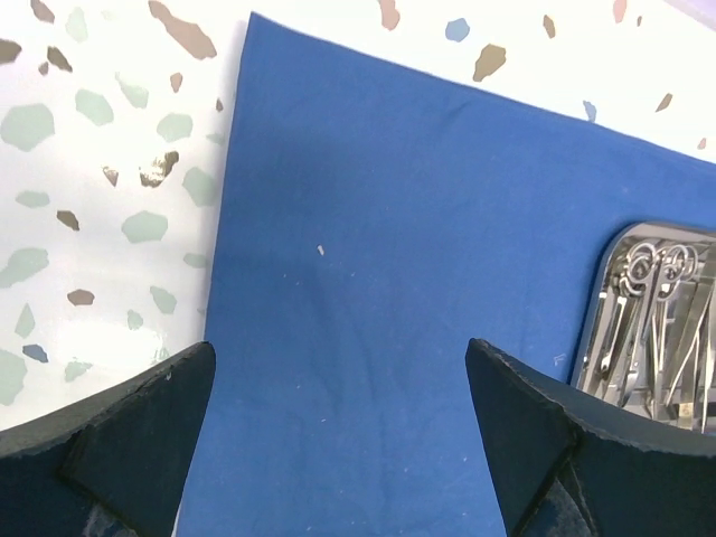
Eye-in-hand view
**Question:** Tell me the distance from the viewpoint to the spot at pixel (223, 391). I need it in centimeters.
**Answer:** Its depth is about 22.7 cm.

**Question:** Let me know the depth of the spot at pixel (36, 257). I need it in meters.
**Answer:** Roughly 0.188 m.

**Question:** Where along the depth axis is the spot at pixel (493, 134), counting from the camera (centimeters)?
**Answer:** 25.0 cm or so.

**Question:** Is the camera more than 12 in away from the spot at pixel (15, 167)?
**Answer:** Nope

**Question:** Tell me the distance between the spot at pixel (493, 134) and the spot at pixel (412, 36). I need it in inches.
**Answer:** About 2.8 in, straight-line.

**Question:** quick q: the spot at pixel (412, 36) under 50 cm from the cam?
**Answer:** Yep

